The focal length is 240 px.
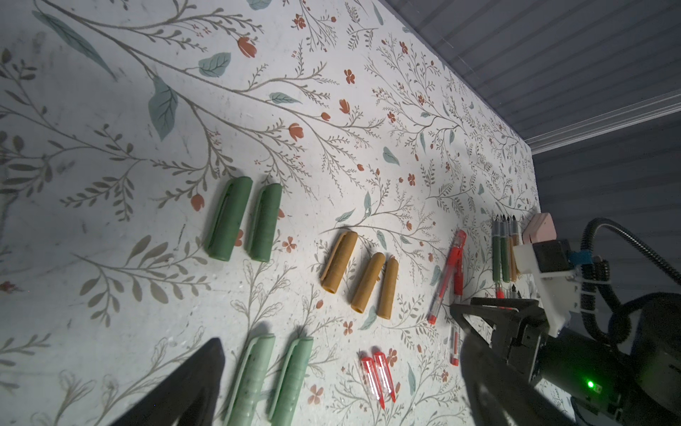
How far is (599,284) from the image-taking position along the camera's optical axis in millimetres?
218

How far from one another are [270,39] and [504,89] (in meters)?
0.58

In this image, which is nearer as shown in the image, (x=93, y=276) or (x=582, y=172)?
(x=93, y=276)

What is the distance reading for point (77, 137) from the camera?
0.429ft

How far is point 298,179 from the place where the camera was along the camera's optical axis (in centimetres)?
21.2

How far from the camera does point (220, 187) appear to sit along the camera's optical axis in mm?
171

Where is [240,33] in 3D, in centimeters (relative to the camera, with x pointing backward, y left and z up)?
(-19.9, 8.3, 14.0)

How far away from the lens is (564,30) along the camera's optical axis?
1.378ft

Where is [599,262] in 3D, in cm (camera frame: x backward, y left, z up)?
(-22.1, -24.0, -4.3)

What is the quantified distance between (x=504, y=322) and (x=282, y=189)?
26.5 centimetres

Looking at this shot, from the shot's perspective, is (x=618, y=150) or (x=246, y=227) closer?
(x=246, y=227)

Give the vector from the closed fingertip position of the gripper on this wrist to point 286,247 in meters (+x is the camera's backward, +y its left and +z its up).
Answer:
(-0.101, 0.044, 0.024)

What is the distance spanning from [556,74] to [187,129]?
0.71 m

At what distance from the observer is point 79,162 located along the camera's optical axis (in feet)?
0.43

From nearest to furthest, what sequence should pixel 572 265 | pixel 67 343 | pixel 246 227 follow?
pixel 67 343, pixel 246 227, pixel 572 265

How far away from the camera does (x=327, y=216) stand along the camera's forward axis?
0.740 feet

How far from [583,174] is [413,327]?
74.1cm

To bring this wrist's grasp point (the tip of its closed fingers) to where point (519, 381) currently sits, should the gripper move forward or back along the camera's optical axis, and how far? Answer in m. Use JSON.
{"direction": "back", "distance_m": 0.025}

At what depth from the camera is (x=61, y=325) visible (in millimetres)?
117

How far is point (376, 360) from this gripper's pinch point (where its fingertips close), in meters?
0.16

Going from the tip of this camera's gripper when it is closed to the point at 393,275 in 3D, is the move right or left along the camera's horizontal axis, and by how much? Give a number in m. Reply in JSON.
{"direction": "right", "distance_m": 0.057}

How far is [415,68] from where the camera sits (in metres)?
0.37

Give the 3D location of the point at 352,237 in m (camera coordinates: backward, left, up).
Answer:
(-0.226, -0.012, -0.022)

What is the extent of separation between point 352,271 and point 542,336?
199 mm

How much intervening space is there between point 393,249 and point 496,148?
426 mm

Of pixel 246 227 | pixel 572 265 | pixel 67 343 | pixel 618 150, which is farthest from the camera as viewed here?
pixel 618 150

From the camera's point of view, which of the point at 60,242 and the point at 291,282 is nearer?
the point at 60,242
